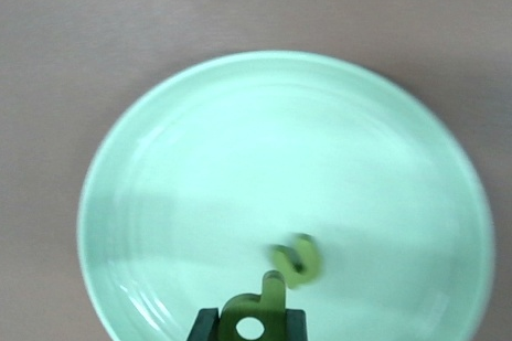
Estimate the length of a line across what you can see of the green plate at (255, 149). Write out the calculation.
Physical size ≈ 19.4 cm
Edges: (80, 199), (490, 226)
Size in pixels = √((490 - 80)² + (226 - 199)²) = 411 px
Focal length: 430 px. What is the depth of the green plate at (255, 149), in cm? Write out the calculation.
Depth = focal length × physical size / size in pixels = 430 × 19.4 / 411 = 20.3 cm
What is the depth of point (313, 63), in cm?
18.3
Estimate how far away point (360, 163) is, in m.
0.208
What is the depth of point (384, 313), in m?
0.226
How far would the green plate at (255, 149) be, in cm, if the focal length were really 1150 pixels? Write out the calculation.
Depth = focal length × physical size / size in pixels = 1150 × 19.4 / 411 = 54.3 cm
